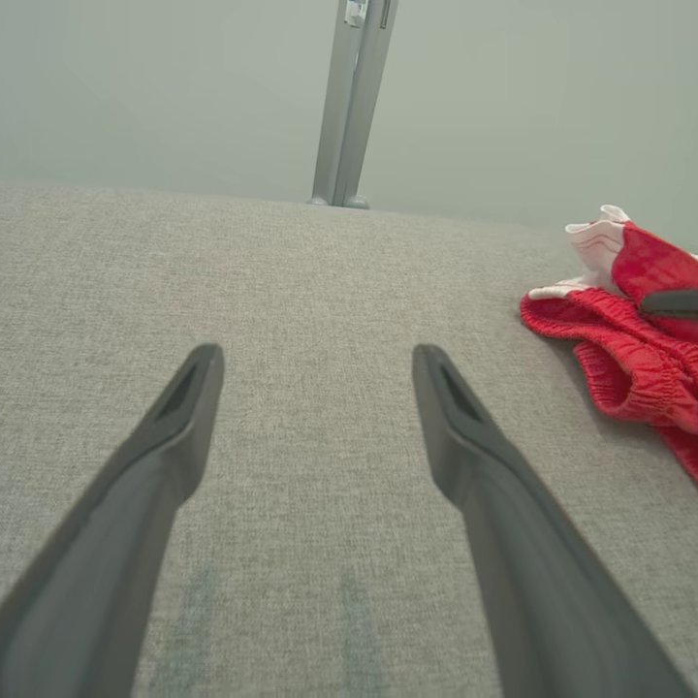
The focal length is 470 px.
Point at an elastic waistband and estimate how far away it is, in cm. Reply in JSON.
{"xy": [653, 378], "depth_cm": 19.7}
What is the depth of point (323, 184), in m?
0.707
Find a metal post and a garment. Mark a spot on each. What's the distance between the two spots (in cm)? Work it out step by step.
Metal post: at (352, 98), depth ≈ 63.8 cm
Garment: at (692, 427), depth ≈ 19.5 cm
Offset in the image plane ≈ 37.2 cm
Depth offset = 63.8 - 19.5 = 44.3 cm
Distance = √(offset in the image plane² + depth offset²) = √(37.2² + 44.3²) = 57.8 cm
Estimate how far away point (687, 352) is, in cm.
20.5
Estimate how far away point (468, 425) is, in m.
0.081
